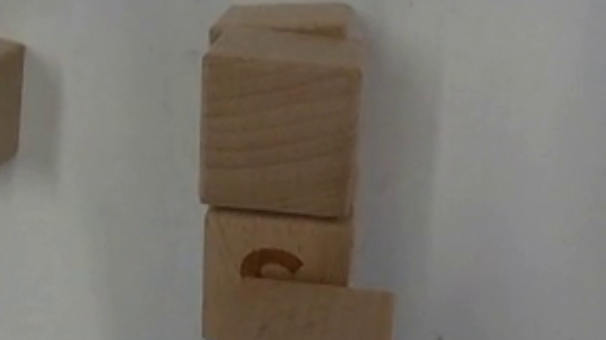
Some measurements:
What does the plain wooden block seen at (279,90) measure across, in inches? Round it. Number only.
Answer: 1
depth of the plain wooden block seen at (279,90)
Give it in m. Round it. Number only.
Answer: 0.15
